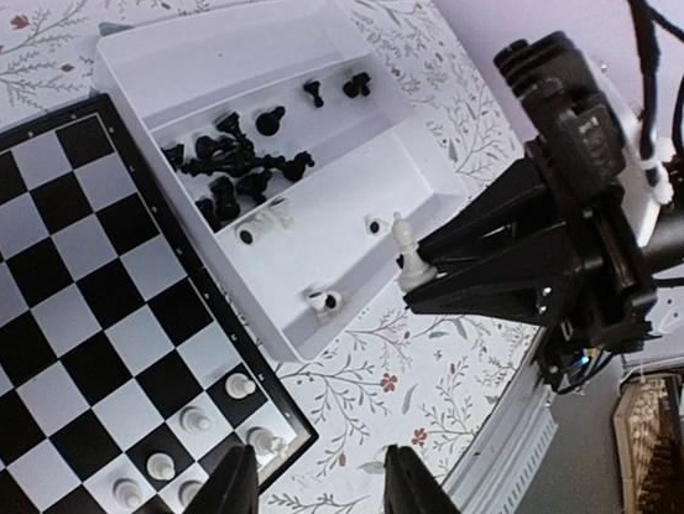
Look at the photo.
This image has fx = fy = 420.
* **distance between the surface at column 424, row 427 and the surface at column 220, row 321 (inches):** 8.4
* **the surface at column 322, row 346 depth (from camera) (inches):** 11.4
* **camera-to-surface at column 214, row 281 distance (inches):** 10.9
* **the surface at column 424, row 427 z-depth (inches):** 14.0
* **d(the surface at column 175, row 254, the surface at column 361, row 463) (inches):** 8.4
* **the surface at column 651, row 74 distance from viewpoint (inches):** 3.7
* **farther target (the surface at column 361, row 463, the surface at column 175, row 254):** surface at column 361, row 463
